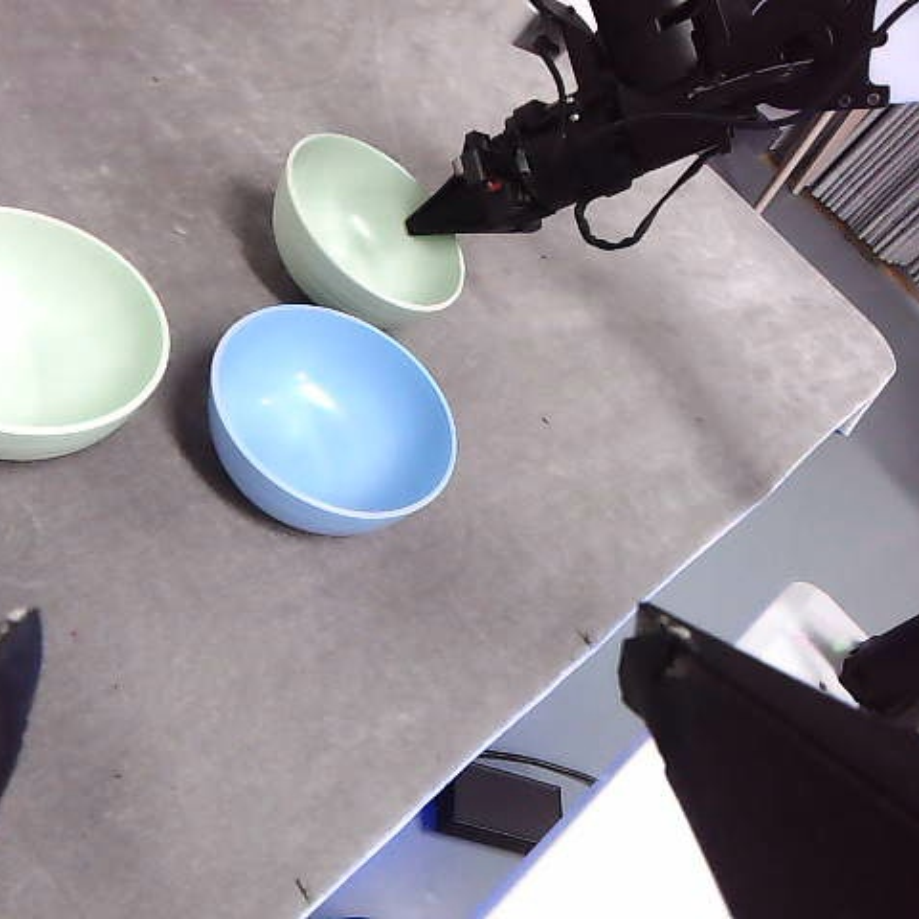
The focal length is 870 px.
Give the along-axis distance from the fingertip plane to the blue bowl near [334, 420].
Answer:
0.361 m
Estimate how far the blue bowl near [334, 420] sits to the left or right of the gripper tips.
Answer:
left: 0.002 m
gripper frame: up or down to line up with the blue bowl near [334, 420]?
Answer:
down
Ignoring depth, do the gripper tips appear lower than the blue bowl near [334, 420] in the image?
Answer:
yes
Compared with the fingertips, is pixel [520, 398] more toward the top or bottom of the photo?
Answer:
top
